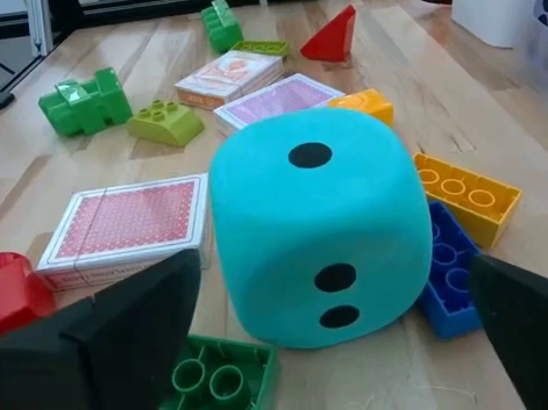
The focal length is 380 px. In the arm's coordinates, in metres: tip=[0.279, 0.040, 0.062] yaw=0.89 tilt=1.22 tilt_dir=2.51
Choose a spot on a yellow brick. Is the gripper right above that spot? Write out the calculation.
Yellow brick: at (365, 101)
Going straight down, the gripper lands at: (347, 385)
Error right in the picture ~ 0.029 m
Error up in the picture ~ 0.186 m
Picture right, in the arm's axes = (cos(yaw), sin(yaw)) = (cos(0.89), sin(0.89)) = (0.629, 0.777)
Picture up, in the arm's axes = (-sin(yaw), cos(yaw)) = (-0.777, 0.629)
Move = error right * picture right + error up * picture up = 0.029 * (0.629, 0.777) + 0.186 * (-0.777, 0.629) = (-0.126, 0.140) m
New position = tip + move = (0.279, 0.040) + (-0.126, 0.140) = (0.153, 0.180) m
Length of the move = sqrt((-0.126)**2 + 0.140**2) = 0.188 m
Lined up (within 0.02 m)? 0.188 >= 0.02, so no
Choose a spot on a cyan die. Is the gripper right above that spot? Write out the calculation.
Cyan die: at (321, 211)
Going straight down, the gripper lands at: (347, 385)
Error right in the picture ~ -0.004 m
Error up in the picture ~ 0.020 m
Picture right, in the arm's axes = (cos(yaw), sin(yaw)) = (cos(0.89), sin(0.89)) = (0.629, 0.777)
Picture up, in the arm's axes = (-sin(yaw), cos(yaw)) = (-0.777, 0.629)
Move = error right * picture right + error up * picture up = -0.004 * (0.629, 0.777) + 0.020 * (-0.777, 0.629) = (-0.018, 0.009) m
New position = tip + move = (0.279, 0.040) + (-0.018, 0.009) = (0.261, 0.049) m
Length of the move = sqrt((-0.018)**2 + 0.009**2) = 0.02012 m
Lined up (within 0.02 m)? 0.02012 >= 0.02, so no
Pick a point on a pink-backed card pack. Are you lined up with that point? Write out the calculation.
Pink-backed card pack: at (130, 223)
Going straight down, the gripper lands at: (347, 385)
Error right in the picture ~ -0.117 m
Error up in the picture ~ 0.087 m
Picture right, in the arm's axes = (cos(yaw), sin(yaw)) = (cos(0.89), sin(0.89)) = (0.629, 0.777)
Picture up, in the arm's axes = (-sin(yaw), cos(yaw)) = (-0.777, 0.629)
Move = error right * picture right + error up * picture up = -0.117 * (0.629, 0.777) + 0.087 * (-0.777, 0.629) = (-0.141, -0.036) m
New position = tip + move = (0.279, 0.040) + (-0.141, -0.036) = (0.138, 0.004) m
Length of the move = sqrt((-0.141)**2 + (-0.036)**2) = 0.146 m
Lined up (within 0.02 m)? 0.146 >= 0.02, so no
